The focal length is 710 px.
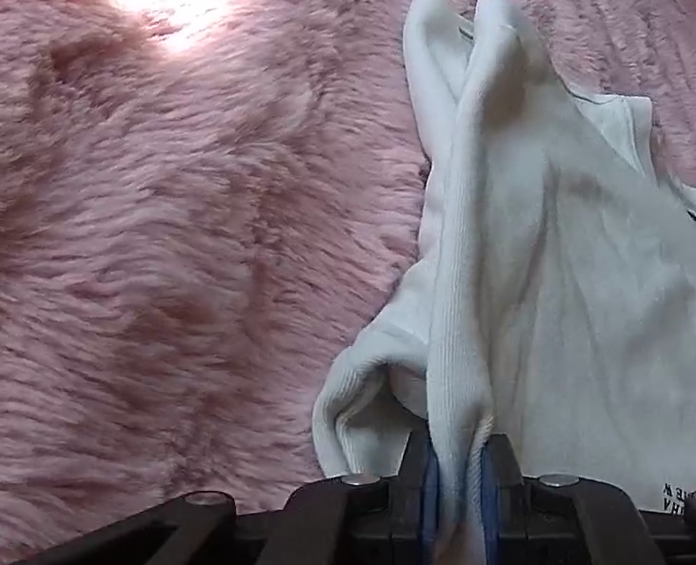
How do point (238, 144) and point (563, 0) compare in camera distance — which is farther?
point (563, 0)

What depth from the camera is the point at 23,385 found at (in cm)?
12.3

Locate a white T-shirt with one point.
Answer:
(607, 294)

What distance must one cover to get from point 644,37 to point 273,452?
638mm

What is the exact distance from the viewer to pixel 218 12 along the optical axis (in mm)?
213

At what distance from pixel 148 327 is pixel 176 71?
0.262ft

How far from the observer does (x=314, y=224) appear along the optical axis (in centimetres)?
20.1

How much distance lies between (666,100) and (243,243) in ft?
1.579

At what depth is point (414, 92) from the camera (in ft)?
0.853

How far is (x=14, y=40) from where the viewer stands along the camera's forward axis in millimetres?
155

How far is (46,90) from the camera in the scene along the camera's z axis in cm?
15.6

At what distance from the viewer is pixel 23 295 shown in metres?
0.132

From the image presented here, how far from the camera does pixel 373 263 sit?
208 millimetres

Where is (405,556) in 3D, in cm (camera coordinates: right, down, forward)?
(0.7, 3.8, 9.4)

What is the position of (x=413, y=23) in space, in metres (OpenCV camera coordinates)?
(0.025, -0.107, 0.279)

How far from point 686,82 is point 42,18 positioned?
2.250ft

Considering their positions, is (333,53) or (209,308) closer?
(209,308)

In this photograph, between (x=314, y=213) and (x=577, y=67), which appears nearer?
(x=314, y=213)
